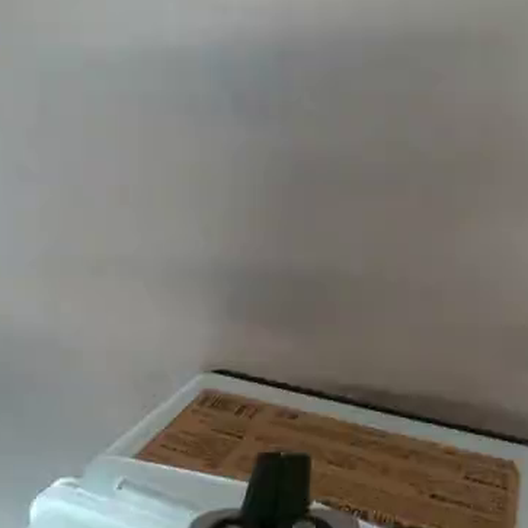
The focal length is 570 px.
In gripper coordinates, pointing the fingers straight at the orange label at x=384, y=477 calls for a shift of 3.6 centimetres right and 3.5 centimetres down.
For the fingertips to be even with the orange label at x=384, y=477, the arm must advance 7.1 centimetres.
